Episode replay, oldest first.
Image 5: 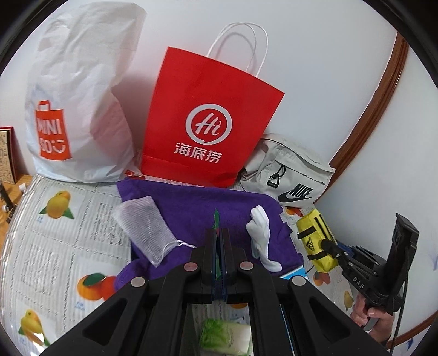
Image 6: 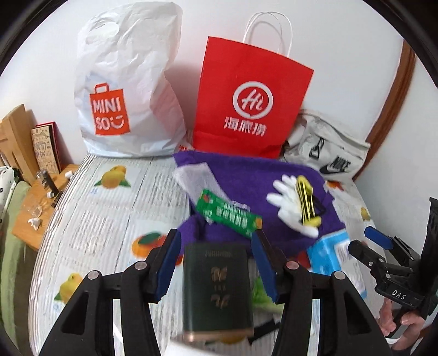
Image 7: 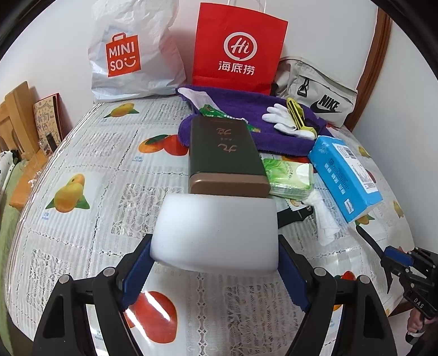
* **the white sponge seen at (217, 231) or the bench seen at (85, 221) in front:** the white sponge
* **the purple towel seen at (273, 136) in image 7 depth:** 28 cm
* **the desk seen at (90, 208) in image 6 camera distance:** 25 cm
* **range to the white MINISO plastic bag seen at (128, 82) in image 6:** 20 cm
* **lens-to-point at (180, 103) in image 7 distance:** 38 cm
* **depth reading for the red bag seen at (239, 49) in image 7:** 36 cm
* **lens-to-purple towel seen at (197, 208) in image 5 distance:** 35 cm
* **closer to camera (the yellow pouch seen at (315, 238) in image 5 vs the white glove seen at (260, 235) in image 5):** the yellow pouch
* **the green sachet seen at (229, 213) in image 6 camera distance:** 29 cm
